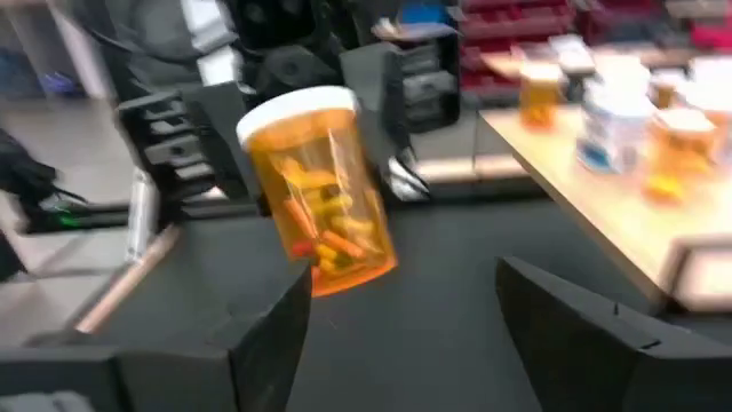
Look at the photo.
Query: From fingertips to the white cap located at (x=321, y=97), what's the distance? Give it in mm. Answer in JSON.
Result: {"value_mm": 68}
